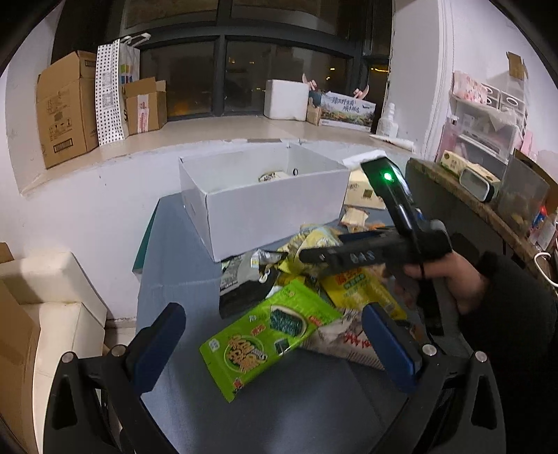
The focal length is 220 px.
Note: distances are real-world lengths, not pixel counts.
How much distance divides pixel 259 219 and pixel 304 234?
0.244ft

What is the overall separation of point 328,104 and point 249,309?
0.86 meters

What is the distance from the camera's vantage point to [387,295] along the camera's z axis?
27.8cm

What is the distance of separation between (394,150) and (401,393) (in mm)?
761

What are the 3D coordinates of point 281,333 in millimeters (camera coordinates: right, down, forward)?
(6, 93, 205)

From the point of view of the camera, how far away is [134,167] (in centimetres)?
42.6

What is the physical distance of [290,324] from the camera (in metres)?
0.21

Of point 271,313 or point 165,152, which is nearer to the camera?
point 271,313

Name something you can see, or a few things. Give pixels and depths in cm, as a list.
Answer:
- grey table (167, 278): 29.9 cm
- sill (210, 133): 53.6 cm
- green seaweed packet (268, 335): 20.8 cm

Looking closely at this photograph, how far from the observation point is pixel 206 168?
1.422 feet

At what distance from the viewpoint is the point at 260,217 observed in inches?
13.03

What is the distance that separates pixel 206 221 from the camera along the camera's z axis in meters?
0.29

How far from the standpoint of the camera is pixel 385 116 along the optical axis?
74.4 centimetres

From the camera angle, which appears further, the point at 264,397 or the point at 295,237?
the point at 295,237

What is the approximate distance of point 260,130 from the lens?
23.33 inches

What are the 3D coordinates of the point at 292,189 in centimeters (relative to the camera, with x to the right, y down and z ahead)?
(2.8, -8.4, 33.5)

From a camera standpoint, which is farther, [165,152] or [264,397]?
[165,152]

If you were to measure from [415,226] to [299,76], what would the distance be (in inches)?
42.25
